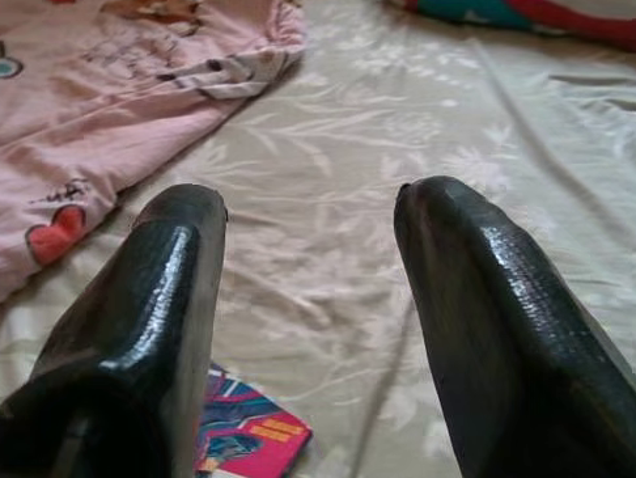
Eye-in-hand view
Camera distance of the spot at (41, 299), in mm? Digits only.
487
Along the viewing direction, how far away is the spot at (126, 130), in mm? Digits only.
638
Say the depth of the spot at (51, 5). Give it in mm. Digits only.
931
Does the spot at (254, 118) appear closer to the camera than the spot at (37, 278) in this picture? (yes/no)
No
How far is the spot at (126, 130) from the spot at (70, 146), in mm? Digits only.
71
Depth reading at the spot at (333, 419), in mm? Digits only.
427
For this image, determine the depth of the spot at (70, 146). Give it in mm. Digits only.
599
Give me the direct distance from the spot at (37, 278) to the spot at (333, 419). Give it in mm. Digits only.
315
